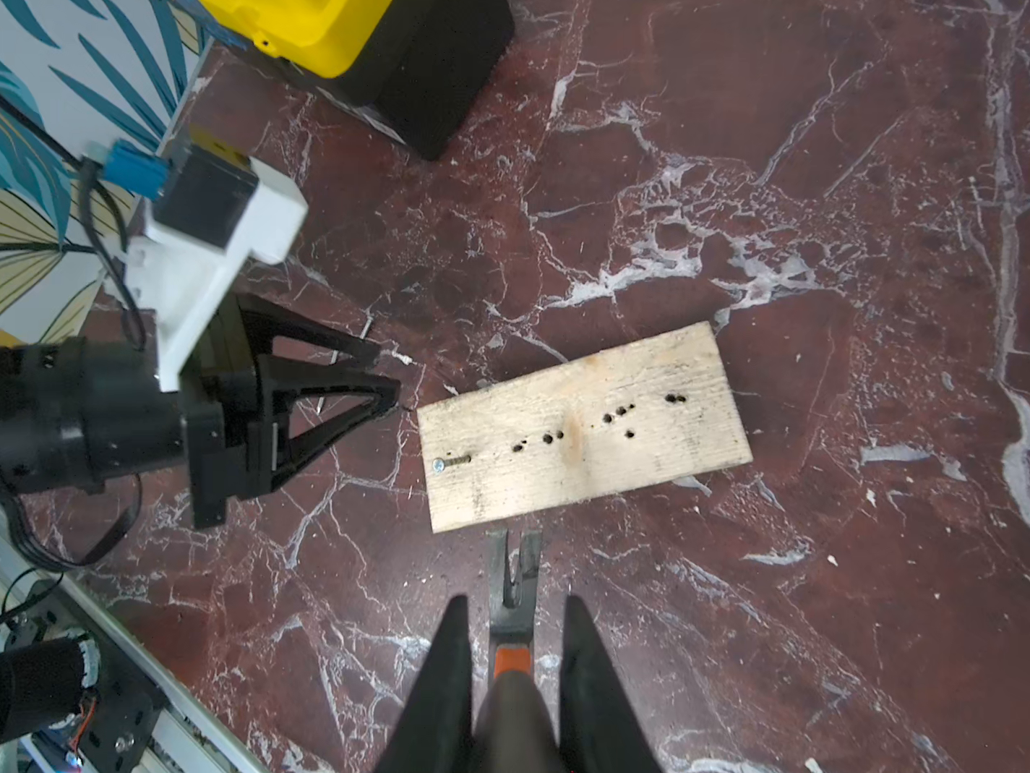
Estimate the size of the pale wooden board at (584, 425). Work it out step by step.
Physical size ≈ 19.9 cm
Opposite edges: (424, 463), (730, 391)
Size in the image = √((730 − 424)² + (463 − 391)²) = 314 px
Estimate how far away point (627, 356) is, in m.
0.303
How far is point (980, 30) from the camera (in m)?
0.313
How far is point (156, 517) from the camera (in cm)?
45.5
